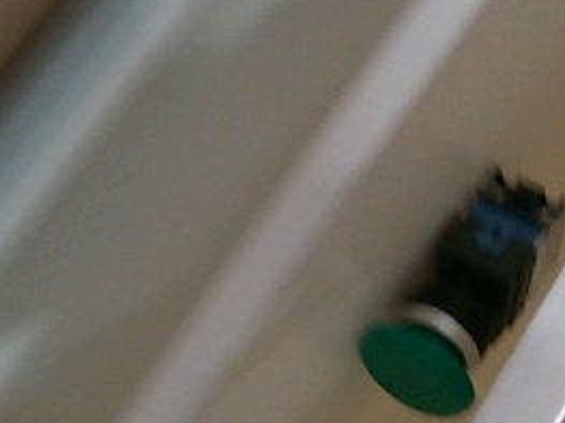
Q1. Please identify which of the surface at x=293, y=415 and the surface at x=235, y=284 is nearest the camera.
A1. the surface at x=235, y=284

Q2. Tell me if the surface at x=69, y=123 is nearer to the camera than 54 cm. Yes or no?
A2. Yes

Q3. Along the viewing direction, how far away is the surface at x=147, y=179 (cm)?
A3. Around 23.2 cm.

Q4. What's the depth of the surface at x=323, y=387 in this frame (cm)?
A4. Roughly 22.8 cm.

